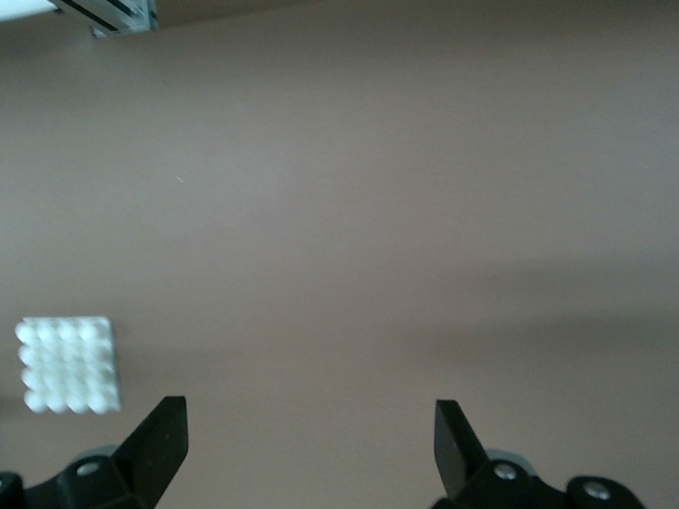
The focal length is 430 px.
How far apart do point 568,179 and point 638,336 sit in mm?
196

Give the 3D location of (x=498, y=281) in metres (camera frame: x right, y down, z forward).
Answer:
(0.186, 0.031, 0.493)

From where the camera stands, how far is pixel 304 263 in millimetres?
527

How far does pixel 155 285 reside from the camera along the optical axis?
561 mm

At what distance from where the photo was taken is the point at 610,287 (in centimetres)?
47.4

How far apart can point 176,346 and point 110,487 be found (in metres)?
0.50

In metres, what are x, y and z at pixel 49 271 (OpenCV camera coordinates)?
(-0.401, 0.024, 0.585)

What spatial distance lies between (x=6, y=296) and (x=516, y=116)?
2.353 ft

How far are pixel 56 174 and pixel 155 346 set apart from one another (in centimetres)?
26.6

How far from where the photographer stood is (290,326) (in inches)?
21.15

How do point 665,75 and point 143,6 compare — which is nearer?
point 665,75

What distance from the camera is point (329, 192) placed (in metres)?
0.51

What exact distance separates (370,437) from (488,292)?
234 millimetres

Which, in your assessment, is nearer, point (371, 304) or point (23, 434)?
point (371, 304)

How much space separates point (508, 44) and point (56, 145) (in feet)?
1.91

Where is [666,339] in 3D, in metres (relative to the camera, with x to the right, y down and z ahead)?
(0.368, 0.096, 0.470)

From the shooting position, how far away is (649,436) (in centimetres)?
48.2

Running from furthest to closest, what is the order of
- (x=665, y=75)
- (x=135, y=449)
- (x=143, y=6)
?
(x=143, y=6)
(x=665, y=75)
(x=135, y=449)

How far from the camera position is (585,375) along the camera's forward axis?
48.7 centimetres

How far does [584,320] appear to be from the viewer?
48.2 centimetres

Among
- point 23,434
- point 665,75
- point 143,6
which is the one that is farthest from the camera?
point 23,434

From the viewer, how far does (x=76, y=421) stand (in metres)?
0.60

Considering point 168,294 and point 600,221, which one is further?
point 168,294
